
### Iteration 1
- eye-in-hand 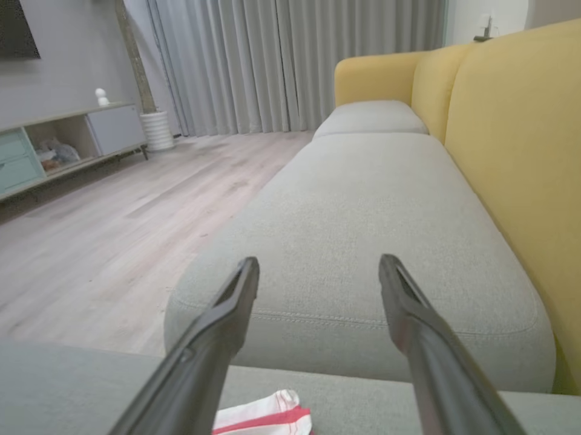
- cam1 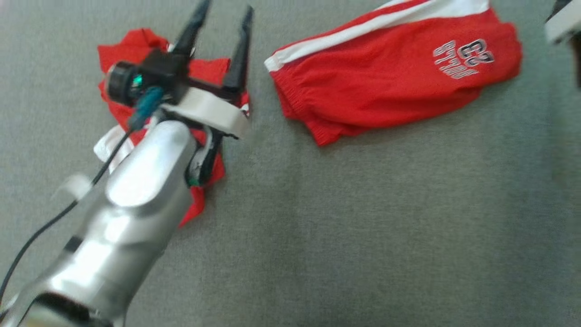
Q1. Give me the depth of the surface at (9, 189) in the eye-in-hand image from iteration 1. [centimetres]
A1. 182 centimetres


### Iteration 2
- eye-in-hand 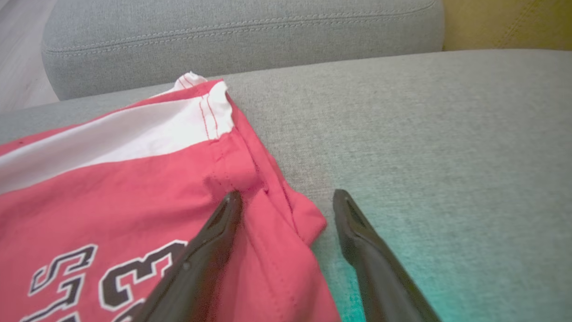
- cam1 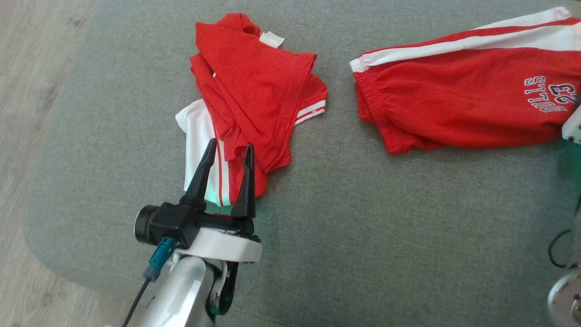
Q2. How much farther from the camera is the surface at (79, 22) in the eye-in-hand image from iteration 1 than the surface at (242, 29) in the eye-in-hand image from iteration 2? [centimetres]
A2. 236 centimetres

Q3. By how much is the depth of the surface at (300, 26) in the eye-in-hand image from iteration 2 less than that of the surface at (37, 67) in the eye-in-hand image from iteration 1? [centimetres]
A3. 203 centimetres

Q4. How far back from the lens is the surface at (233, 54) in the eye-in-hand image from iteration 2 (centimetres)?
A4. 28 centimetres

